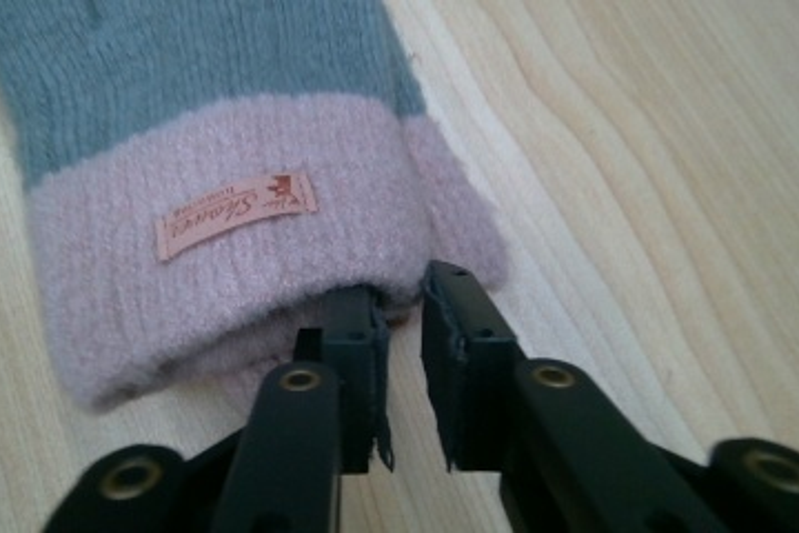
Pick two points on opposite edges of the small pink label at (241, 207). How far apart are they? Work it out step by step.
Real size ≈ 3.2 cm
Edge pixels: (158, 235), (310, 185)
Size in pixels = √((310 − 158)² + (235 − 185)²) = 160 px
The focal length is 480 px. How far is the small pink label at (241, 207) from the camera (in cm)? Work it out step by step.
Distance = focal length × real size ÷ size in pixels = 480 × 3.2 ÷ 160 = 9.6 cm
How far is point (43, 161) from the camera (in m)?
0.112
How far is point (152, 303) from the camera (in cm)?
9.1
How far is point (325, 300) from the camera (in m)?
0.092
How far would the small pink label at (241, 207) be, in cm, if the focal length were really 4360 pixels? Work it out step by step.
Distance = focal length × real size ÷ size in pixels = 4360 × 3.2 ÷ 160 = 87.2 cm
